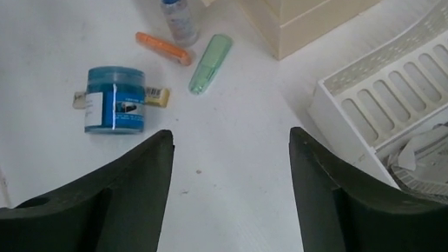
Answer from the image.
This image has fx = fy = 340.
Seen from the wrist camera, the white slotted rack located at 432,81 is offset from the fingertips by 23.7 centimetres right.
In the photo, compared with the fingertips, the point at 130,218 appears lower.
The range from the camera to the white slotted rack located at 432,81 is 41.6 centimetres.
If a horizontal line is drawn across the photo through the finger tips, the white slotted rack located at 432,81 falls above it.
